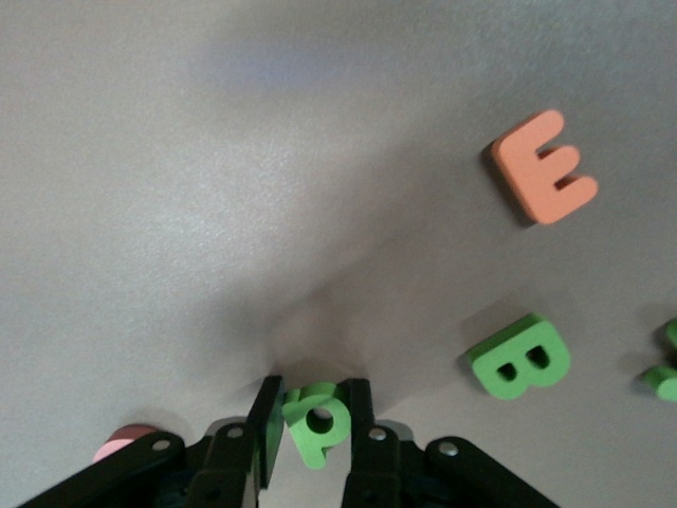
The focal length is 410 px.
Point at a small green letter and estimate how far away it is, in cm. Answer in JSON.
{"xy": [525, 355], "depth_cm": 14.5}
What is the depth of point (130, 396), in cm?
16.4
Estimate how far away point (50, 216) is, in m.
0.143
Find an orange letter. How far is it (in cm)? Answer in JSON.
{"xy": [548, 193], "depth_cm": 12.8}
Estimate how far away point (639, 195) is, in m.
0.135
